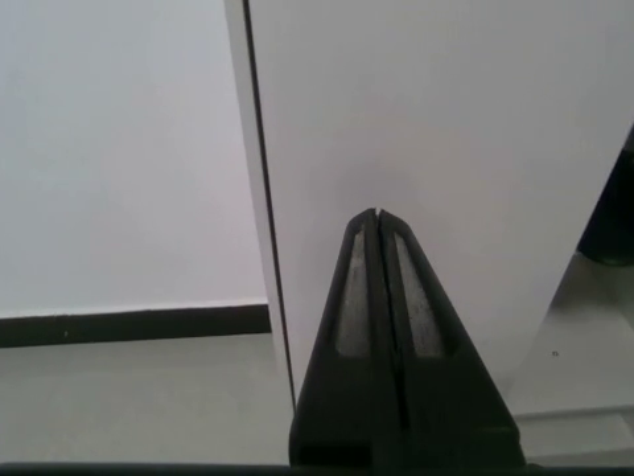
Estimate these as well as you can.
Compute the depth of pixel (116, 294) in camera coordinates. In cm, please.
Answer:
67.2cm, roughly.
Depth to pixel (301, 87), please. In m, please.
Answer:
About 0.216m.
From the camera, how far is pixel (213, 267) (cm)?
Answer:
That's 64.5cm.
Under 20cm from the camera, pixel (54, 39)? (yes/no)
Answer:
no
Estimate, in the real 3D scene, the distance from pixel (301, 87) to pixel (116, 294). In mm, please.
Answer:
Estimated: 565mm.
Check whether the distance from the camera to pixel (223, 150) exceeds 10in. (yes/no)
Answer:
yes
